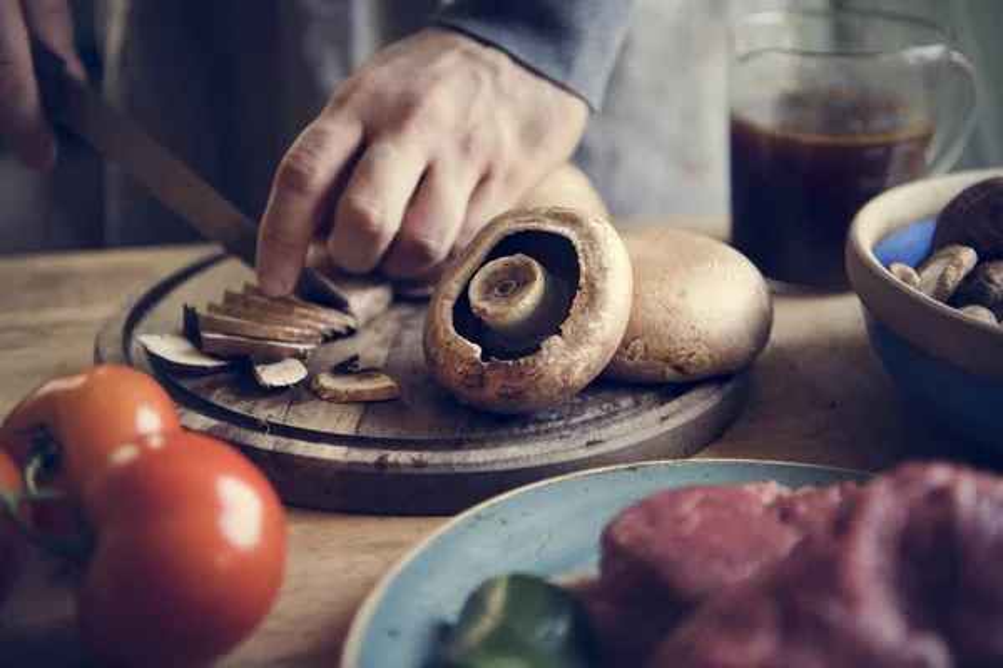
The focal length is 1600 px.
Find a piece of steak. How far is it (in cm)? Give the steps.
Location: (692, 555)
Edges: (592, 615), (853, 485)
Size in pixels = √((853 − 592)² + (615 − 485)²) = 292 px
Physical size ≈ 8.6 cm
Depth = focal length × physical size ÷ size in pixels = 1600 × 8.6 ÷ 292 = 47.1 cm
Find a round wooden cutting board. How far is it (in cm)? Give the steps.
Location: (407, 426)
Edges: (96, 356), (702, 446)
Size in pixels = √((702 − 96)² + (446 − 356)²) = 613 px
Physical size ≈ 22.3 cm
Depth = focal length × physical size ÷ size in pixels = 1600 × 22.3 ÷ 613 = 58.2 cm
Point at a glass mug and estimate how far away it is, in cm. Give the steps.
Location: (836, 127)
Edges: (749, 258), (913, 17)
Size in pixels = √((913 − 749)² + (258 − 17)²) = 292 px
Physical size ≈ 13.1 cm
Depth = focal length × physical size ÷ size in pixels = 1600 × 13.1 ÷ 292 = 71.8 cm
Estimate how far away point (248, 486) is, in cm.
47.9
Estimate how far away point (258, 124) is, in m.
0.86
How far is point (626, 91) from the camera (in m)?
0.87
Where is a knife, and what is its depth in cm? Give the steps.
Location: (159, 167)
Edges: (32, 54), (343, 308)
Size in pixels = √((343 − 32)² + (308 − 54)²) = 402 px
Physical size ≈ 16.8 cm
Depth = focal length × physical size ÷ size in pixels = 1600 × 16.8 ÷ 402 = 66.9 cm
